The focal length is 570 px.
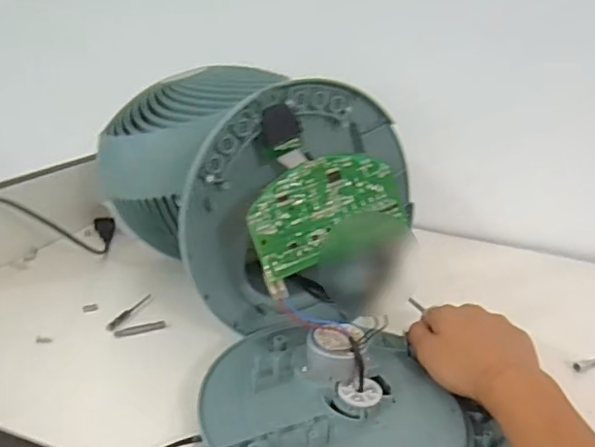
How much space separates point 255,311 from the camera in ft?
1.80

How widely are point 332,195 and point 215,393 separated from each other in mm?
183

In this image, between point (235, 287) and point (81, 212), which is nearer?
point (235, 287)

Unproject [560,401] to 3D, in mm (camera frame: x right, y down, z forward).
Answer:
(184, 124, 400)

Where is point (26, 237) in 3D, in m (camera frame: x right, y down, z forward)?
(-0.320, 0.017, 0.676)

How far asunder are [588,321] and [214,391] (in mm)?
430

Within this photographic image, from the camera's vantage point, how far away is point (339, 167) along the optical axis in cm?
48.3

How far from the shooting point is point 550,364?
0.55m

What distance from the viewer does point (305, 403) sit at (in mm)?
432

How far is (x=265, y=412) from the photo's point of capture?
0.42 metres

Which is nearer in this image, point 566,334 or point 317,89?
point 317,89

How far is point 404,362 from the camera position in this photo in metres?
0.49

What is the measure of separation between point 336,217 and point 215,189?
0.10m

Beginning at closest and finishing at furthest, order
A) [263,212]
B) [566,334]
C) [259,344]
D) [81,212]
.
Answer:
1. [263,212]
2. [259,344]
3. [566,334]
4. [81,212]

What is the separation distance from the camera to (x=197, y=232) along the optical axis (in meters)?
0.48

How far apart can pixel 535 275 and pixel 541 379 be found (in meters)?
0.32

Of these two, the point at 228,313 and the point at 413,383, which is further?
the point at 228,313

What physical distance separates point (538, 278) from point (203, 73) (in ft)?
1.53

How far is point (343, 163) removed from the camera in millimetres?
485

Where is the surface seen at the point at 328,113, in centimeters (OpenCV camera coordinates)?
(2.8, -10.1, 52.4)

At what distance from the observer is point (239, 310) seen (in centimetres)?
53.1

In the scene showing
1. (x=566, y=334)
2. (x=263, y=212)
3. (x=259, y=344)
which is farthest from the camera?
(x=566, y=334)

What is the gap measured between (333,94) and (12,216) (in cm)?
39.1
